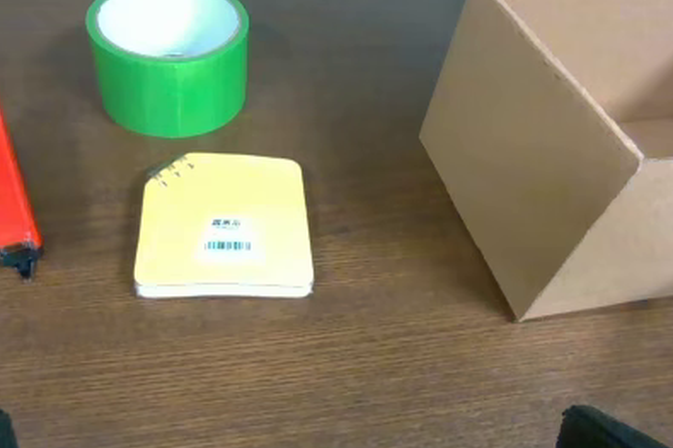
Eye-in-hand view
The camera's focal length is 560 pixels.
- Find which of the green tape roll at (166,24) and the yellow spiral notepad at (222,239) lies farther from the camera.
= green tape roll
